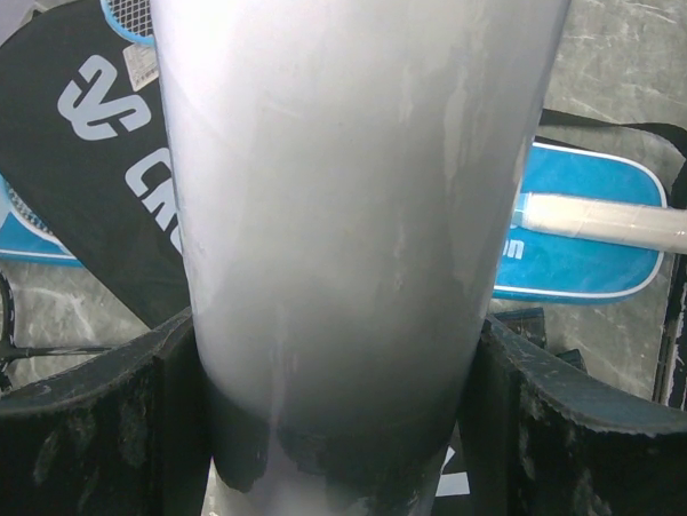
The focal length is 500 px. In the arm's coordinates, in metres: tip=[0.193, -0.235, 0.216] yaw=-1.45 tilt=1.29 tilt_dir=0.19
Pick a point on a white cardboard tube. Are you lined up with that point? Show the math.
White cardboard tube: pixel (349, 196)
Going straight down, the gripper lands at: (343, 302)
Offset right in the picture ≈ 0.022 m
Offset up in the picture ≈ -0.010 m (measured in the arm's xy plane; from this camera angle, the point appears above the landing spot)
Picture right, in the arm's axes = (cos(yaw), sin(yaw)) = (cos(-1.45), sin(-1.45)) = (0.121, -0.993)
Picture up, in the arm's axes = (-sin(yaw), cos(yaw)) = (0.993, 0.121)
Move = offset right × picture right + offset up × picture up = 0.022 × (0.121, -0.993) + (-0.010) × (0.993, 0.121) = (-0.007, -0.023) m
Target = tip + move = (0.193, -0.235) + (-0.007, -0.023) = (0.186, -0.258) m
Length of the move = √((-0.007)² + (-0.023)²) = 0.024 m
Lined up (within 0.02 m)? 0.024 ≥ 0.02, so no
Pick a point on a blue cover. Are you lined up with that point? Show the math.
Blue cover: pixel (589, 276)
Going straight down, the gripper lands at: (343, 302)
Offset right in the picture ≈ 0.114 m
Offset up in the picture ≈ 0.064 m
Picture right, in the arm's axes = (cos(yaw), sin(yaw)) = (cos(-1.45), sin(-1.45)) = (0.121, -0.993)
Picture up, in the arm's axes = (-sin(yaw), cos(yaw)) = (0.993, 0.121)
Move = offset right × picture right + offset up × picture up = 0.114 × (0.121, -0.993) + 0.064 × (0.993, 0.121) = (0.077, -0.105) m
Target = tip + move = (0.193, -0.235) + (0.077, -0.105) = (0.270, -0.340) m
Length of the move = √(0.077² + (-0.105)²) = 0.130 m
Lined up (within 0.02 m)? 0.130 ≥ 0.02, so no
